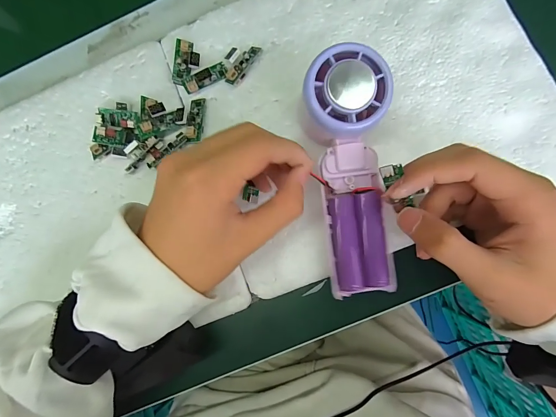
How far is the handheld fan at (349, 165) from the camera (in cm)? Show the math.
Edges: (341, 42), (378, 290)
Physical span: about 17.4 cm
Span in the image = sqrt((378 - 341)^2 + (290 - 42)^2) = 251 px
Focal length: about 320 px
Distance = focal length * physical span / span in the image = 320 * 17.4 / 251 = 22.2 cm
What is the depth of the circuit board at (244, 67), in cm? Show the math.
Edges: (254, 46), (229, 84)
Physical span: about 3.8 cm
Span in the image = sqrt((254 - 229)^2 + (84 - 46)^2) = 45 px
Distance = focal length * physical span / span in the image = 320 * 3.8 / 45 = 27.0 cm
